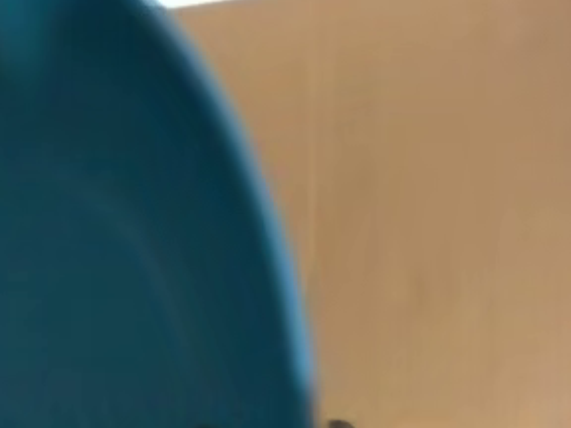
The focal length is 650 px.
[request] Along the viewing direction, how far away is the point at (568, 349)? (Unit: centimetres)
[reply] Estimated at 39.2 cm.
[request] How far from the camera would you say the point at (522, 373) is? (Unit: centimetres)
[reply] Around 39.8 cm.
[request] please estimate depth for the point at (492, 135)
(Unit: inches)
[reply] I'd estimate 16.4 in.
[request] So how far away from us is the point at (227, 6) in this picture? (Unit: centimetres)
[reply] Close to 48.3 cm.
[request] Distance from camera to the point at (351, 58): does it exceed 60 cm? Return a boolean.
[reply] false
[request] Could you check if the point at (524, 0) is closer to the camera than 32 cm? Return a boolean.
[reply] false
